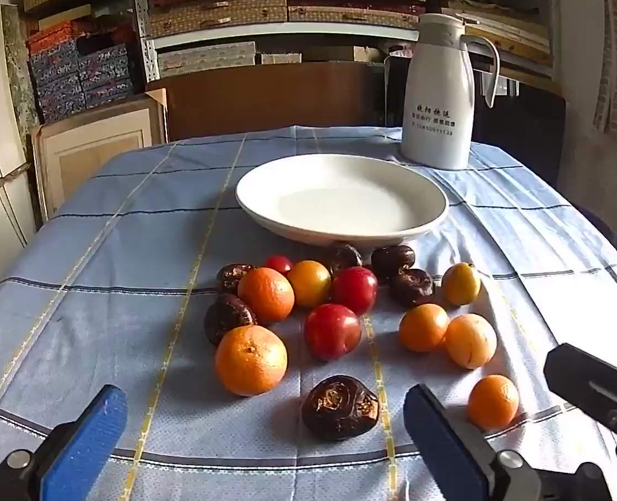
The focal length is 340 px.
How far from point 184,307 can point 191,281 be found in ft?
0.120

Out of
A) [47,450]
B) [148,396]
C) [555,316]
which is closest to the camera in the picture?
[47,450]

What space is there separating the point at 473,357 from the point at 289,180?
34.8cm

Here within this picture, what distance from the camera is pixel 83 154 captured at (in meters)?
1.145

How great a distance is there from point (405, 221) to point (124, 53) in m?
1.392

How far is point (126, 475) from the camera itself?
15.0 cm

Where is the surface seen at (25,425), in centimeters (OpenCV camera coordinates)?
(-21.0, 12.6, 16.1)

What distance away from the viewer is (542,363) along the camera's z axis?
229 mm

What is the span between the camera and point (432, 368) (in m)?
0.232

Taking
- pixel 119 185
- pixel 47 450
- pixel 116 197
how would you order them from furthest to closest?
pixel 119 185, pixel 116 197, pixel 47 450

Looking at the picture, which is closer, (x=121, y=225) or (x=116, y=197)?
(x=121, y=225)

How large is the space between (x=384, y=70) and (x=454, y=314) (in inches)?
49.24

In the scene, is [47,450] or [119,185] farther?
[119,185]

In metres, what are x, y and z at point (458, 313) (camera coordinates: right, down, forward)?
(0.136, 0.052, 0.280)

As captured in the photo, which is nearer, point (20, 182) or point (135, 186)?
point (135, 186)

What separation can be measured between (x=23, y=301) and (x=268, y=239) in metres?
0.291

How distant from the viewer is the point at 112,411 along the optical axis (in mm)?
86

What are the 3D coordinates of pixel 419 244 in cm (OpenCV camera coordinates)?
(12.7, -1.0, 37.6)

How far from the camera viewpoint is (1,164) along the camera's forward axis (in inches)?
37.25

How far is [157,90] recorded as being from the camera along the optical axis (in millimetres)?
1148

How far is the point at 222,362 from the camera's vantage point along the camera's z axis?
0.648 feet

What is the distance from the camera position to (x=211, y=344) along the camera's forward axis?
9.47 inches

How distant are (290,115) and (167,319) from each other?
3.920ft
